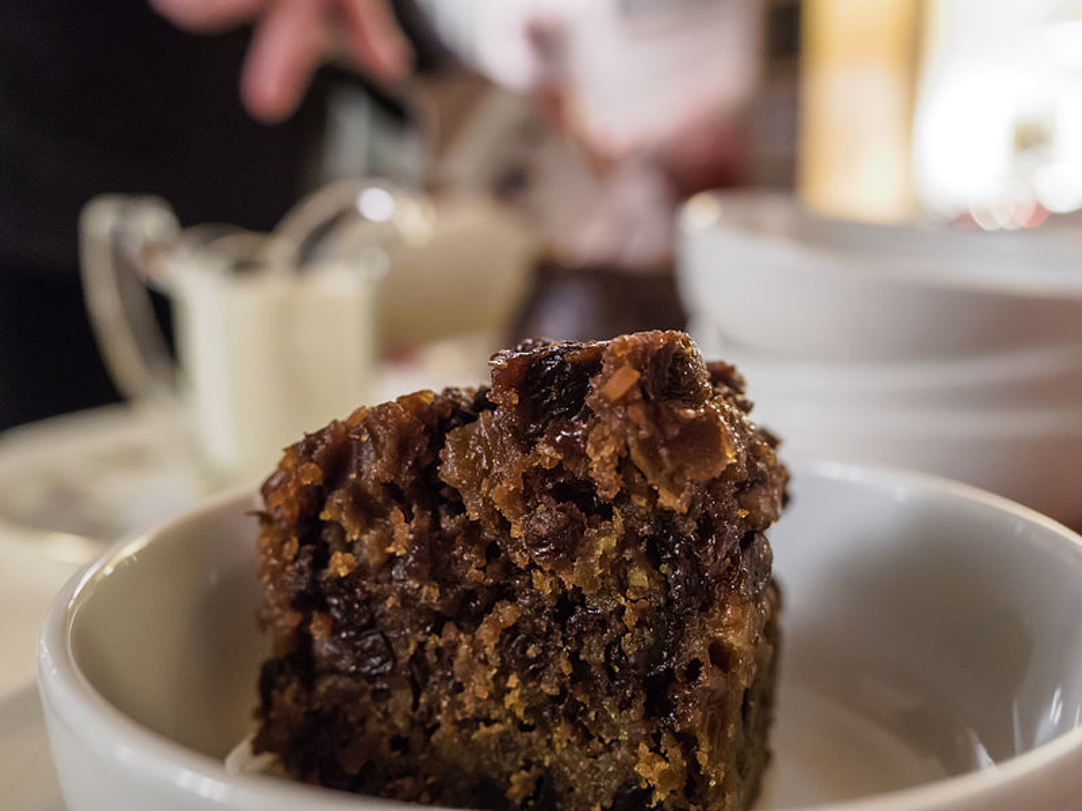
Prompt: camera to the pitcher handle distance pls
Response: 0.518 meters.

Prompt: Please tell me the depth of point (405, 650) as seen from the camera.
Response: 0.296 meters.

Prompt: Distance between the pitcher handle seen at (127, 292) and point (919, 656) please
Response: 0.312 meters.

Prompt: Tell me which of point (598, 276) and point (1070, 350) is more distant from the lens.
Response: Point (598, 276).

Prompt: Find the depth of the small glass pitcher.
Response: 0.491 meters.

